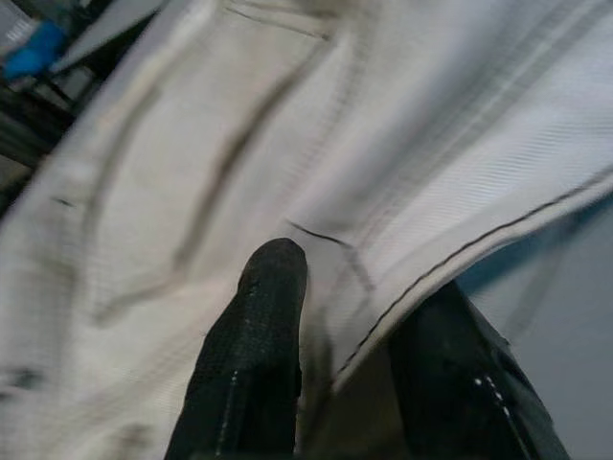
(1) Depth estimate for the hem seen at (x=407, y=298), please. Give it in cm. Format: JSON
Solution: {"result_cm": 6.9}
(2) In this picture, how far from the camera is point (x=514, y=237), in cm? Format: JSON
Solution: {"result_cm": 7.2}
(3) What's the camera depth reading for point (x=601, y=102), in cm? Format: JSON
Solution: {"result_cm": 7.9}
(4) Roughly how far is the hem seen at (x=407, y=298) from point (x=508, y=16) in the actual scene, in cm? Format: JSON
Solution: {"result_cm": 6.5}
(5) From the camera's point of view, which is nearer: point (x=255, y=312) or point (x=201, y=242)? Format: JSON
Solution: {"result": "point (x=255, y=312)"}
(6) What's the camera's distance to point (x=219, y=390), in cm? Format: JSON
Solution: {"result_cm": 5.7}
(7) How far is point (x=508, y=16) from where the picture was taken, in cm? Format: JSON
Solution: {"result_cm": 8.2}
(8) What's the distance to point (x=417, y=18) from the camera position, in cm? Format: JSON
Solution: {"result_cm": 9.3}
